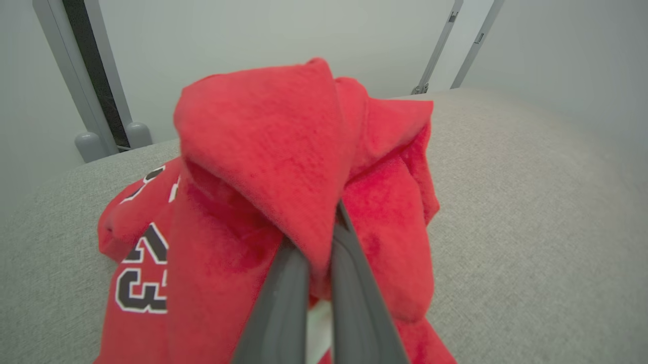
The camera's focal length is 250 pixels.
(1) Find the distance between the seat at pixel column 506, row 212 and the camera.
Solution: The seat at pixel column 506, row 212 sits about 25.4 cm away.
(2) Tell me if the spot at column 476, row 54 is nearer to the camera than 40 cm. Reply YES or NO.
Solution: NO
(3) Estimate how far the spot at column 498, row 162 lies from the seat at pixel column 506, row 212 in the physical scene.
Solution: Around 10.4 cm, point to point.
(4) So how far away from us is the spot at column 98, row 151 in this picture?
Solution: It's 44.1 cm away.
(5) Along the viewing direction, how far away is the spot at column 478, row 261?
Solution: Its depth is about 20.4 cm.
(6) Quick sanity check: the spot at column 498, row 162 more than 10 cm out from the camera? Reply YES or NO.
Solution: YES
